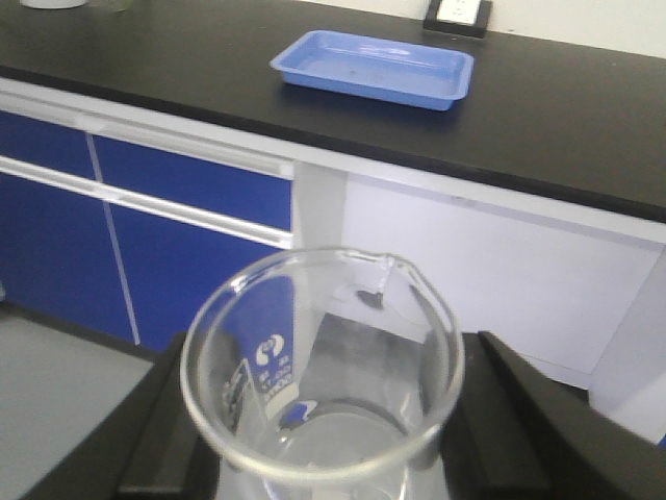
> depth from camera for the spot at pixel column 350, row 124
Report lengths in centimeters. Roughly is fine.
Approximately 78 centimeters
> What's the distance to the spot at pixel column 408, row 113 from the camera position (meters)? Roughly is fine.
Approximately 0.83 meters
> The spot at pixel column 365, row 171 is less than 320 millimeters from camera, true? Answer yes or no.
No
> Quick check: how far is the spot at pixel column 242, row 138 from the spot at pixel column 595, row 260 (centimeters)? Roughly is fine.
Approximately 80 centimeters
